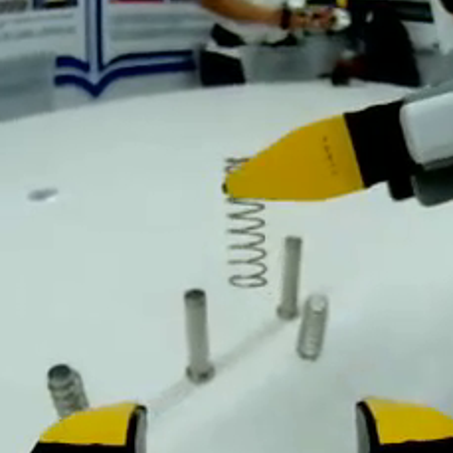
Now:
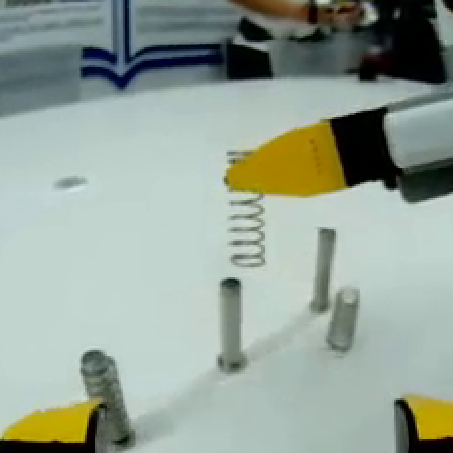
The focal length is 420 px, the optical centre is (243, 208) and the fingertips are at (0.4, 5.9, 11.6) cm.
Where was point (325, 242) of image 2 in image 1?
[291, 250]
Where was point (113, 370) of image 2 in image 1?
[79, 384]
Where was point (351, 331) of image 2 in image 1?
[319, 339]
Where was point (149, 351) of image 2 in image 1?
[119, 362]
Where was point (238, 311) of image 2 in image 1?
[203, 322]
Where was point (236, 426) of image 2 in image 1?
[207, 436]
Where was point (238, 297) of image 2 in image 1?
[203, 308]
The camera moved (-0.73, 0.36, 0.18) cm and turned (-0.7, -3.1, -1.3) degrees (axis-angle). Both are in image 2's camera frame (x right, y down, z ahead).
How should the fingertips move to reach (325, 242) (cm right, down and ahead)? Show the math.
Same point in image 1: (291, 250)
Lens distortion: small
Corrected for the turn = (291, 250) rotated by (0.7, 3.1, 1.3) degrees = (313, 246)
Parallax in x = 313 - 325 = -12 px
Pixels from centre = 313 - 243 = 70 px
Depth = (focal length × move right - pixels from centre × move ahead) / parallax = (420 × (-0.73) - 70 × 0.18) / (-12) = (-306.6 - 12.6) / (-12) = -319.2 / (-12) = 26.6 cm
Right of the camera = (x - centre x) × depth / focal length = (325 - 243) × 26.6 / 420 = 5.2 cm
Down from the camera = (y - centre y) × depth / focal length = (242 - 208) × 26.6 / 420 = 2.2 cm
Offset = (right, down, depth) - fingertips = (5.2, 2.2, 26.6) - (0.4, 5.9, 11.6) = (4.8, -3.7, 15.0) cm
Between the fingers? no
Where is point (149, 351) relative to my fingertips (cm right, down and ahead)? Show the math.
Same point in image 1: (119, 362)
Lens distortion: too large to triangulate
Estimated depth ≈ 24.0 cm
Right of the camera ≈ -5.7 cm
Down from the camera ≈ 8.7 cm
Offset = (right, down, depth) - fingertips = (-5.7, 8.7, 24.0) - (0.4, 5.9, 11.6) = (-6.1, 2.8, 12.4) cm
Between the fingers? no
